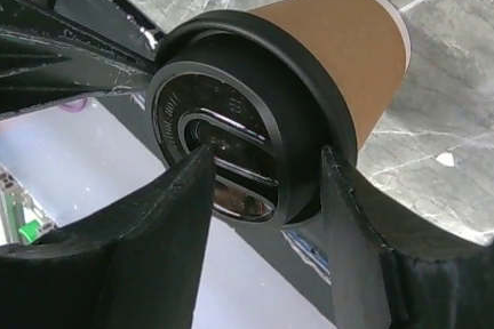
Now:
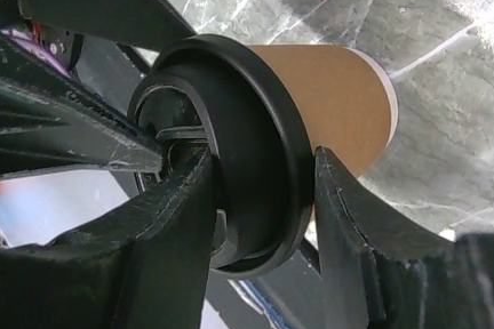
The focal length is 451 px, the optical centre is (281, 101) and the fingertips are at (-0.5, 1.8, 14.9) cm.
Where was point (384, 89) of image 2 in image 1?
[400, 34]
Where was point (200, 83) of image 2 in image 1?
[234, 70]
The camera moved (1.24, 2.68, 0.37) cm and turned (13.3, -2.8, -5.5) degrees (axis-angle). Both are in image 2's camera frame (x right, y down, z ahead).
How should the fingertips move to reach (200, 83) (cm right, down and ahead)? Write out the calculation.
In image 1: (234, 70)
Lens distortion: small
Without the rotation = (234, 70) rotated by (-13.3, 2.8, 5.5) degrees = (254, 172)
Shift in y = 172 - 83 = 89 px
Pixels from centre = 172 - 101 = 71 px
Depth = (focal length · move down - pixels from centre · move ahead) / shift = (451 · 2.68 - 71 · 0.37) / 89 = (1208.68 - 26.27) / 89 = 1182.41 / 89 = 13.3 cm
Right of the camera = (x - centre x) · depth / focal length = (200 - 281) · 13.3 / 451 = -2.4 cm
Down from the camera = (y - centre y) · depth / focal length = (83 - 101) · 13.3 / 451 = -0.5 cm
Offset = (right, down, depth) - fingertips = (-2.4, -0.5, 13.3) - (-0.5, 1.8, 14.9) = (-1.9, -2.3, -1.6) cm
Between the fingers? no
